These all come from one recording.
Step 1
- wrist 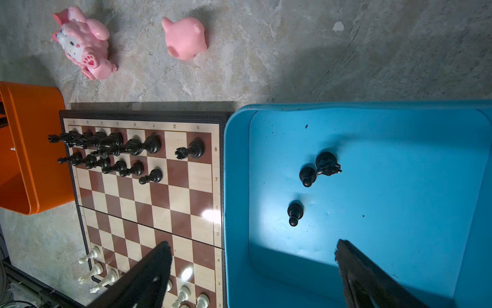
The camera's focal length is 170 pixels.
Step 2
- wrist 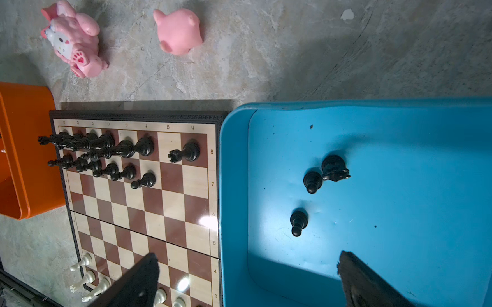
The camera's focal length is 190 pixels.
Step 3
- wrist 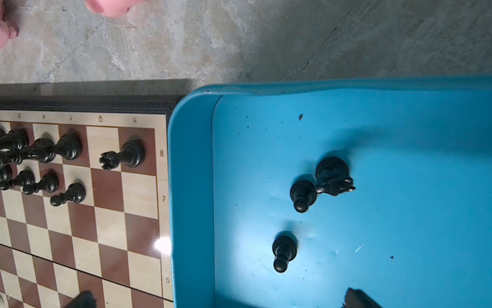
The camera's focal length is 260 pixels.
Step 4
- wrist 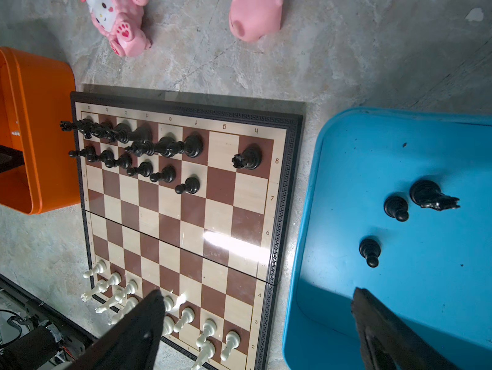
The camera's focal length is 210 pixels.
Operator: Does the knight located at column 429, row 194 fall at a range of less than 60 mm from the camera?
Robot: No
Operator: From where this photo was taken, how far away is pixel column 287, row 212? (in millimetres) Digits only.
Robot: 179
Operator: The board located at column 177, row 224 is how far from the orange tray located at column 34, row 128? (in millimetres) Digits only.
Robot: 201
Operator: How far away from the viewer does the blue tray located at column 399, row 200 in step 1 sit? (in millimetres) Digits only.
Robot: 146
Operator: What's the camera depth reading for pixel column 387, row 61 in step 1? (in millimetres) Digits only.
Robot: 136
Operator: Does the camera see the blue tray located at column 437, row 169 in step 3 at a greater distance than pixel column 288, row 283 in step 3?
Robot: No
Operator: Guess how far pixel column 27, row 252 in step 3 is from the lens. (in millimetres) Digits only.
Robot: 238
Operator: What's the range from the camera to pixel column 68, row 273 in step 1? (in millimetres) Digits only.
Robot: 375
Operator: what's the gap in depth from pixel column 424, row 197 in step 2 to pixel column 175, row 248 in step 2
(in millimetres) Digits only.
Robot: 88
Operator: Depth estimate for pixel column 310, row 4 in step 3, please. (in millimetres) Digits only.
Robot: 148
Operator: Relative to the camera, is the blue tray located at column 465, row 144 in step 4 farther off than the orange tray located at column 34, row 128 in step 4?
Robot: No
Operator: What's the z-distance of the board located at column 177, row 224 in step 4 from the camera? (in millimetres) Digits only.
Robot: 233
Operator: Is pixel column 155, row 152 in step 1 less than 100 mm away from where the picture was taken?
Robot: No
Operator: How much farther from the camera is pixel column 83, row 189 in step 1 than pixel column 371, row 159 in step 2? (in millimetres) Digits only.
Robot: 130
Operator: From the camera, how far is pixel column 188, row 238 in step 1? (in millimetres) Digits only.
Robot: 216
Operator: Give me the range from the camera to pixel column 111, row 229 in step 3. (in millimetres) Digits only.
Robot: 199
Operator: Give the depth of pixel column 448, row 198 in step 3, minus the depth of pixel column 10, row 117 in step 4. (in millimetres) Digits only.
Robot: -213
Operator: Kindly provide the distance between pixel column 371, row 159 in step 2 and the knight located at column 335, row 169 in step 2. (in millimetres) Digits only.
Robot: 34
